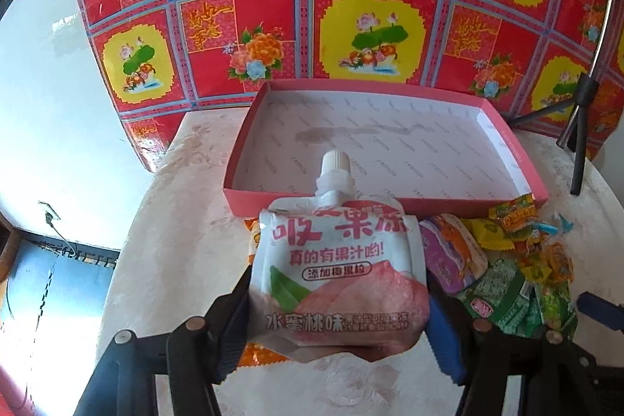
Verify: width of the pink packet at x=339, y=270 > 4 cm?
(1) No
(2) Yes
2

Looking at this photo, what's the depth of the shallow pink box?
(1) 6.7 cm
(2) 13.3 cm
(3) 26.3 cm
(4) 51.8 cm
3

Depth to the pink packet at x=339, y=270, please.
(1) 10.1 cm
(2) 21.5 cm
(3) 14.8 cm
1

